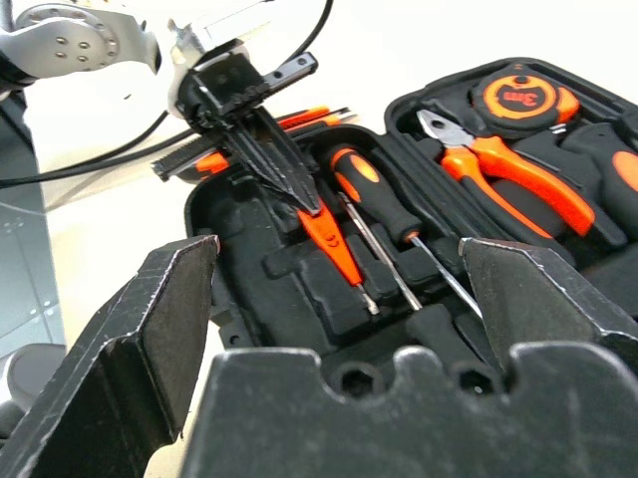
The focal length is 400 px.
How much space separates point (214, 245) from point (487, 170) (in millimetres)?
198

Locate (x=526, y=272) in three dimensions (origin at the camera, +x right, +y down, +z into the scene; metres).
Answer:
(0.040, 0.007, 0.074)

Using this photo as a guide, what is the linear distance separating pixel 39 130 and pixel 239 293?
30.3 centimetres

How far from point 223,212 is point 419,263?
0.133 metres

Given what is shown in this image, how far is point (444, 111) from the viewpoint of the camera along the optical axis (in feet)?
0.922

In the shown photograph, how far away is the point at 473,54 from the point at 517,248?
336 millimetres

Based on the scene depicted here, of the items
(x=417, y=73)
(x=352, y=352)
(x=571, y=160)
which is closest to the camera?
(x=352, y=352)

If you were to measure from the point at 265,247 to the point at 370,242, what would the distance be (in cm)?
6.8

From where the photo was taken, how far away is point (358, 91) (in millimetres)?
344

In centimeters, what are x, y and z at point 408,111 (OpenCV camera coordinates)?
(6.9, -9.2, 28.9)

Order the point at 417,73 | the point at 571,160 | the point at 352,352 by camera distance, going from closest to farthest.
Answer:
the point at 352,352 < the point at 571,160 < the point at 417,73

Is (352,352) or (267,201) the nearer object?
(352,352)

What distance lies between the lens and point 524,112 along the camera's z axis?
26.0 cm

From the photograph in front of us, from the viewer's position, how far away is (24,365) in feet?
1.131

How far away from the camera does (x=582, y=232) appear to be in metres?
0.210

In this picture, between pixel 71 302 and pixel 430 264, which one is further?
pixel 71 302

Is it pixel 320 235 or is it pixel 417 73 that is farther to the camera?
pixel 417 73

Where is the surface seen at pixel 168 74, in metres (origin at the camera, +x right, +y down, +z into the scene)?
(-0.087, -0.098, 0.236)

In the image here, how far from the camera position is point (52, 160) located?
35.0 centimetres

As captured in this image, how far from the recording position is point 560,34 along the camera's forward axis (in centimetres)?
34.8

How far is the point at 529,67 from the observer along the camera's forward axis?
0.290 m

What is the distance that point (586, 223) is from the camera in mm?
208
